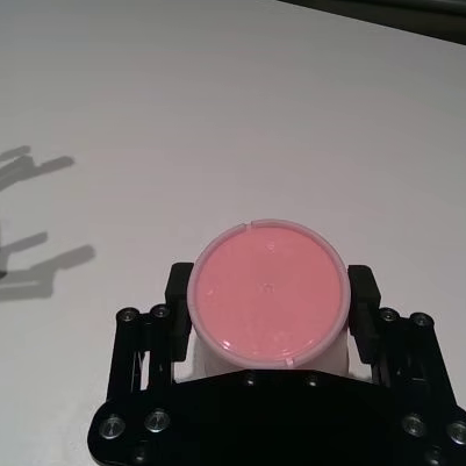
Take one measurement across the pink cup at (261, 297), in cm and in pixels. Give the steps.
Physical size ~ 5.4 cm
Endpoints: (187, 297), (349, 297)
Size in pixels = 349 - 187 = 162 px
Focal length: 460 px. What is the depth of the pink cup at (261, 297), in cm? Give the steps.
Depth = focal length * physical size / size in pixels = 460 * 5.4 / 162 = 15.3 cm
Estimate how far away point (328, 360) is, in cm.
15.2
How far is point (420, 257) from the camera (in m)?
0.25
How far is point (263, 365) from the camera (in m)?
0.14
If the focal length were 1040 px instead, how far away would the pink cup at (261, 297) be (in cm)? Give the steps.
Depth = focal length * physical size / size in pixels = 1040 * 5.4 / 162 = 34.7 cm
